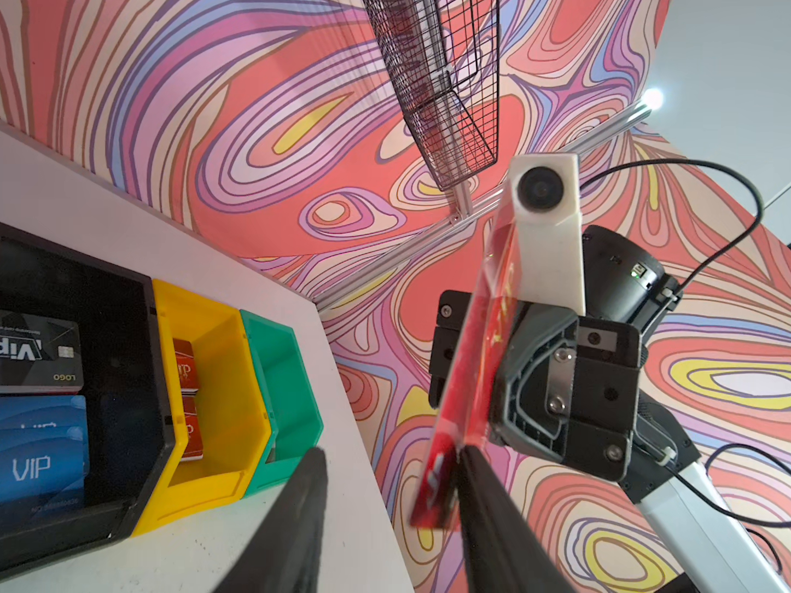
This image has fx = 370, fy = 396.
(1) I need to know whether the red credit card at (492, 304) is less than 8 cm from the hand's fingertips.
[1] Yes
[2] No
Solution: [1]
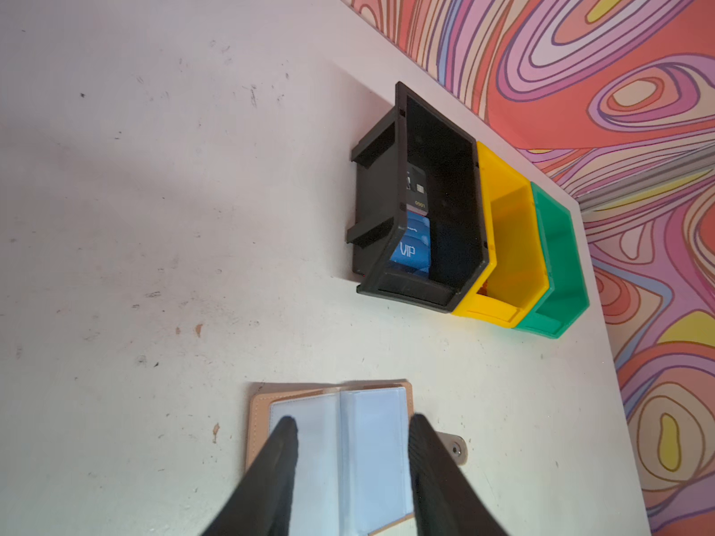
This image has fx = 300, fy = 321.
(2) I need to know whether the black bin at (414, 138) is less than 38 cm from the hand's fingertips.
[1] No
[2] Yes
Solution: [2]
